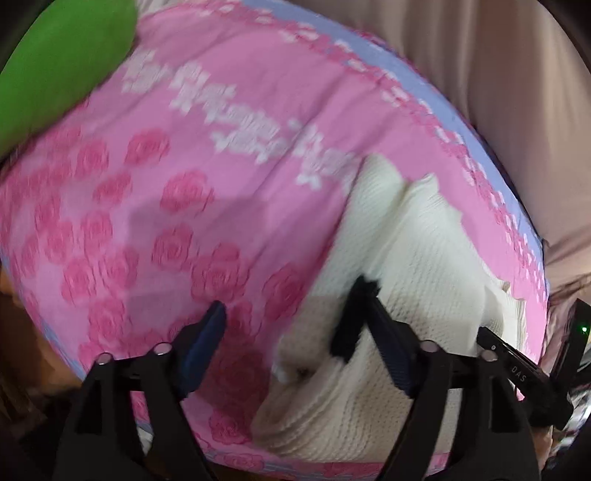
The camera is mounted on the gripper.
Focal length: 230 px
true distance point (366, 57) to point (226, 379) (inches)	20.6
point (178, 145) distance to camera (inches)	5.9
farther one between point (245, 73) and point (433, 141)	point (433, 141)
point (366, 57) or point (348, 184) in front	point (348, 184)
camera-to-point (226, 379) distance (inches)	4.7
